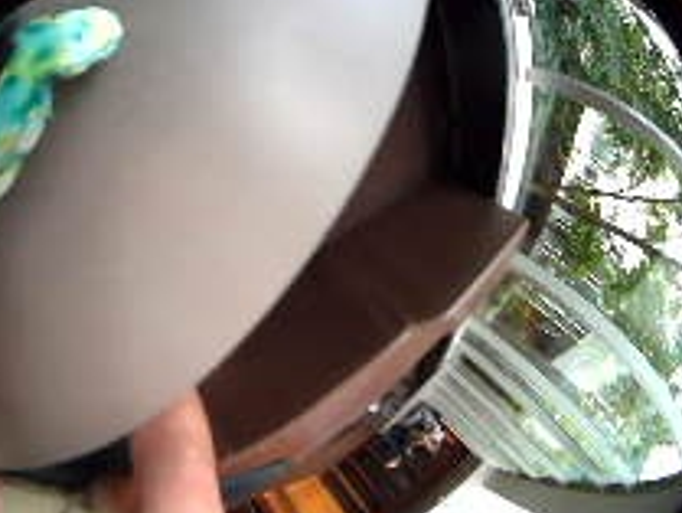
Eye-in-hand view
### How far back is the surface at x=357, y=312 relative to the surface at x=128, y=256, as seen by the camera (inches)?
~24.1 inches

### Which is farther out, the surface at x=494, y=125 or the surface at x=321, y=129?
The surface at x=494, y=125

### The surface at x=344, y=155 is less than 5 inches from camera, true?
No

